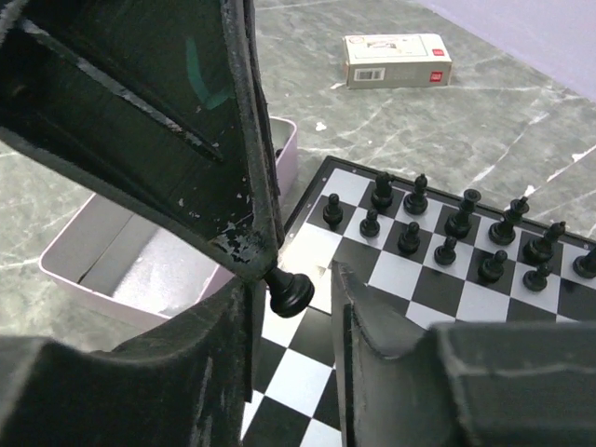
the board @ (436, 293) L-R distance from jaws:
0.092 m right
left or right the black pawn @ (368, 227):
right
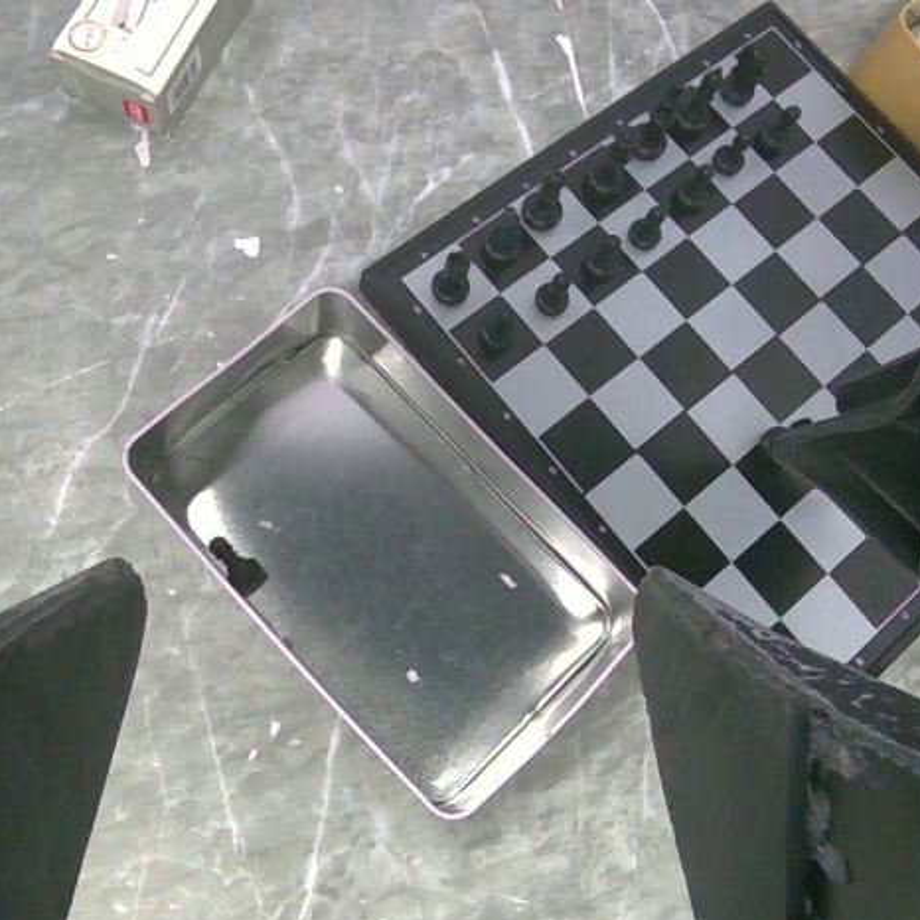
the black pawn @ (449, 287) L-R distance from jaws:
0.017 m right
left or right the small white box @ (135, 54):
left
